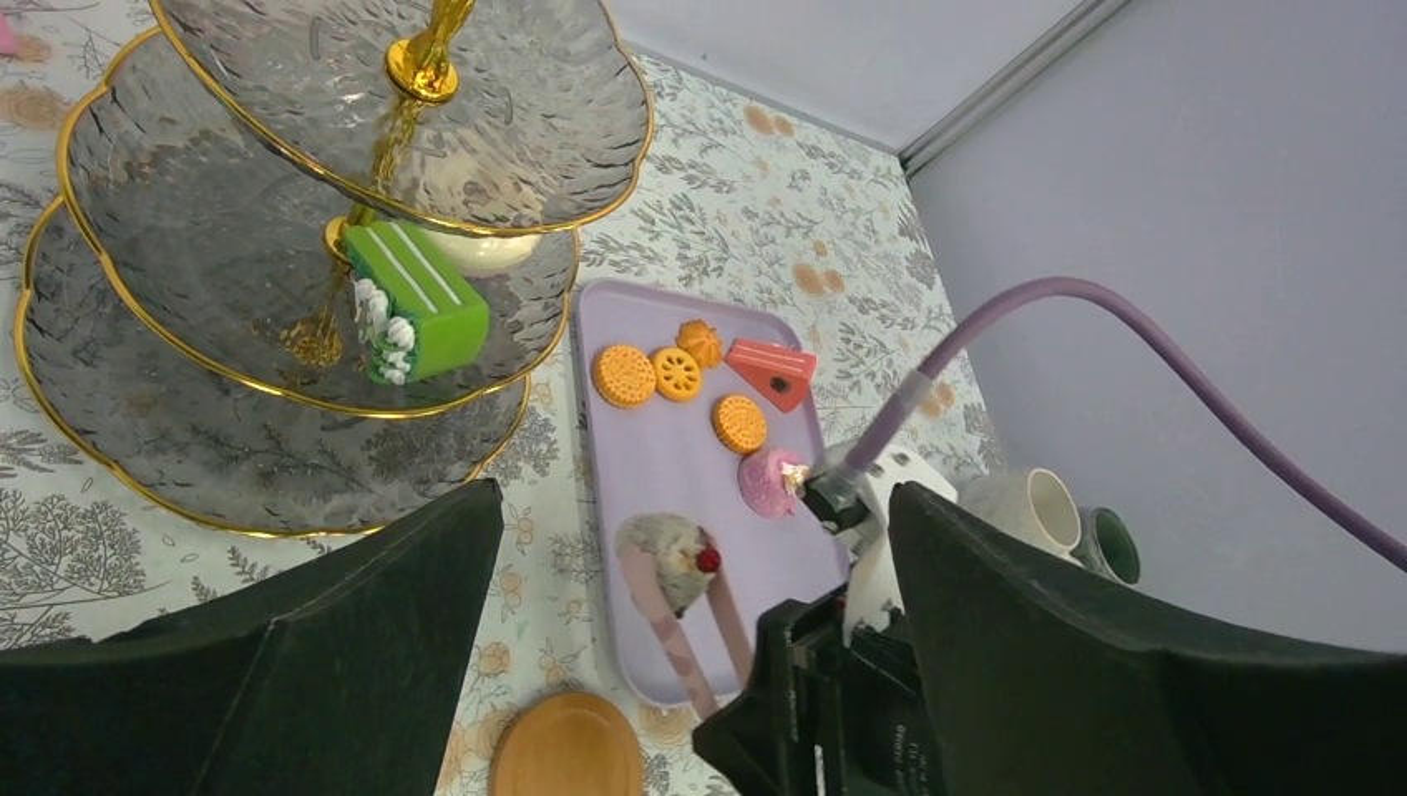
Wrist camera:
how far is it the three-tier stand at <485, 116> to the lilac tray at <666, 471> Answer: 306 millimetres
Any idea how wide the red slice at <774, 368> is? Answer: 44 millimetres
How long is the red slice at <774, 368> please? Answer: 70 millimetres
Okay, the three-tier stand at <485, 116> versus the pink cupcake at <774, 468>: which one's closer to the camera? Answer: the three-tier stand
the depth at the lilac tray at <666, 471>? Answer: 516 millimetres
